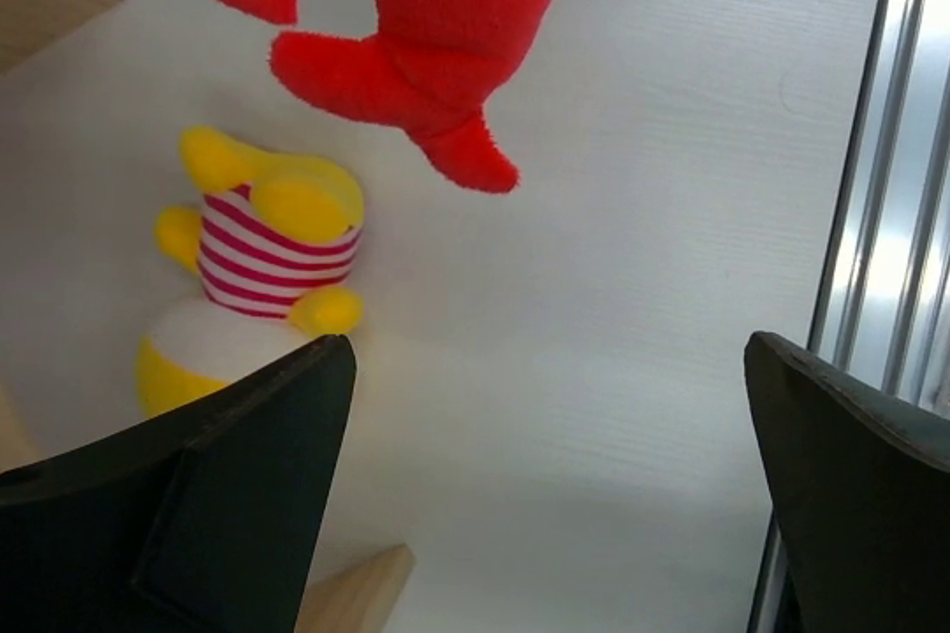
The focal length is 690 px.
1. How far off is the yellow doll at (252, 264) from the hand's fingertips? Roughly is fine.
The yellow doll at (252, 264) is 0.24 m away.
